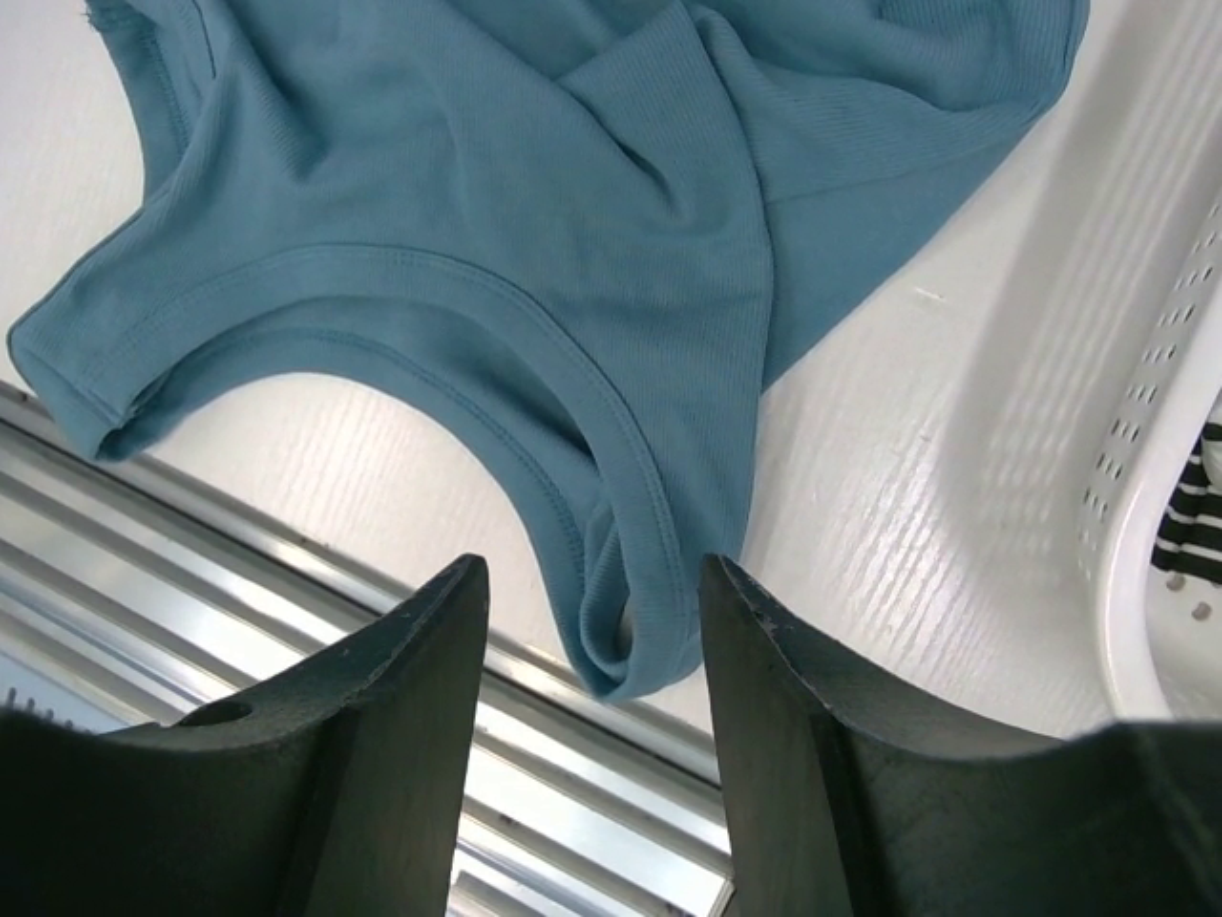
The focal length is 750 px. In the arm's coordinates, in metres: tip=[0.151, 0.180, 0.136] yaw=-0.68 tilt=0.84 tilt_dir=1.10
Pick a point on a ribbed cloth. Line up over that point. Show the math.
Ribbed cloth: at (566, 224)
Where the gripper would land: (666, 509)
Offset right in the image ≈ -0.034 m
Offset up in the image ≈ 0.095 m
Image right, in the arm's axes = (cos(yaw), sin(yaw)) = (cos(-0.68), sin(-0.68)) = (0.778, -0.629)
Image up, in the arm's axes = (-sin(yaw), cos(yaw)) = (0.629, 0.778)
Move = offset right · image right + offset up · image up = -0.034 · (0.778, -0.629) + 0.095 · (0.629, 0.778) = (0.033, 0.095) m
New position = tip + move = (0.151, 0.180) + (0.033, 0.095) = (0.184, 0.275) m
Length of the move = √(0.033² + 0.095²) = 0.101 m
Lined up before moving (within 0.02 m)? 0.101 ≥ 0.02, so no
